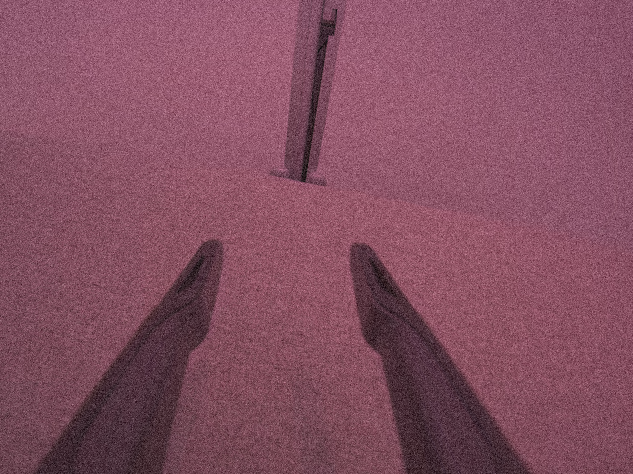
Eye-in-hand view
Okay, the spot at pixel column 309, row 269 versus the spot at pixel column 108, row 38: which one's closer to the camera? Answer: The spot at pixel column 309, row 269.
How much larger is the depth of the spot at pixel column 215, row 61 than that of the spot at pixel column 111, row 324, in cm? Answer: 37.2 centimeters.
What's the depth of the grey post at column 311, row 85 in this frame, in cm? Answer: 52.6 centimeters.
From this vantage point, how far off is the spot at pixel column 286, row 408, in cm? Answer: 13.2 centimeters.
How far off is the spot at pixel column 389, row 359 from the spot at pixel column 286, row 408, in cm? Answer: 7.6 centimeters.
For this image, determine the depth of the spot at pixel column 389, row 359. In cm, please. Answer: 7.6 centimeters.
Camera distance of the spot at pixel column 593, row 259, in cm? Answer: 28.4 centimeters.
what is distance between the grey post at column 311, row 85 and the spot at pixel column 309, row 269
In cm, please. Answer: 42.0 centimeters.
